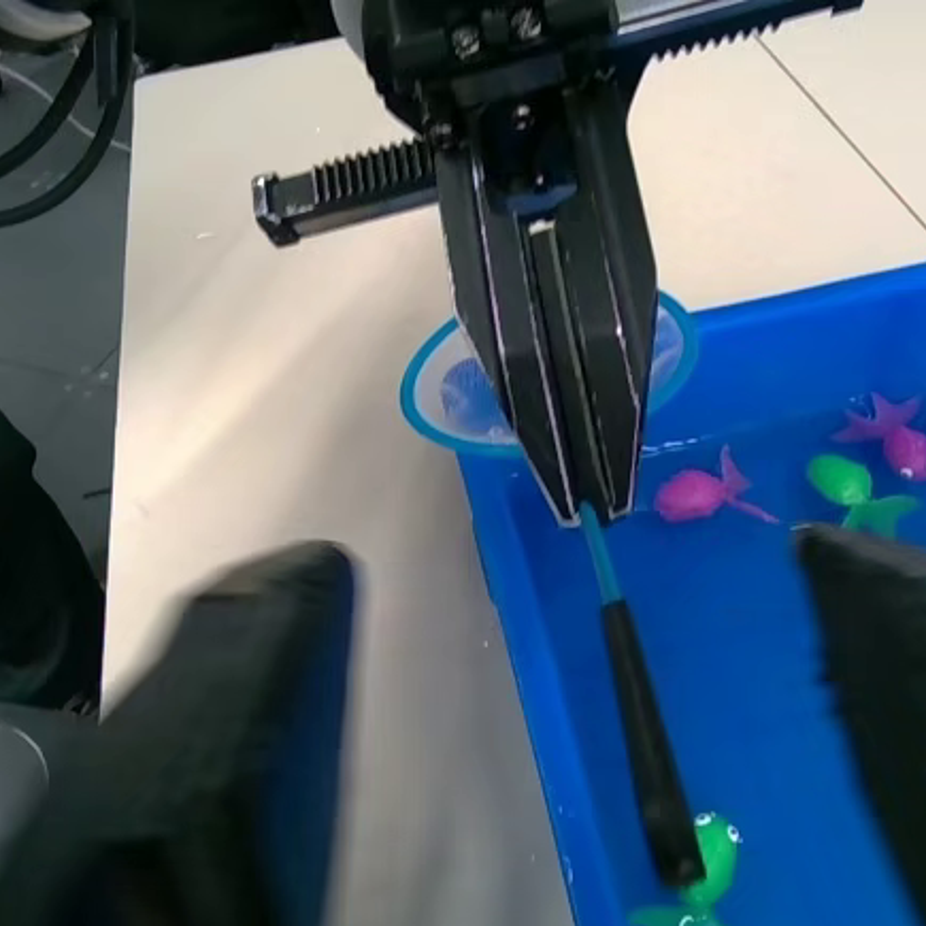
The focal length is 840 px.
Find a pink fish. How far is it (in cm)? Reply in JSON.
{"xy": [910, 448], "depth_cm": 30.1}
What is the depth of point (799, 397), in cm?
30.3
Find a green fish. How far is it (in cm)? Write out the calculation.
Pixel: (844, 480)
Edges: (807, 467), (895, 523)
Apparent size = √((895 - 807)² + (523 - 467)²) = 104 px
Real size ≈ 3.6 cm
Distance from the camera = focal length · real size / apparent size = 840 · 3.6 / 104 = 29.1 cm
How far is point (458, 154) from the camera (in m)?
0.148
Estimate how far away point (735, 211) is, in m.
0.430
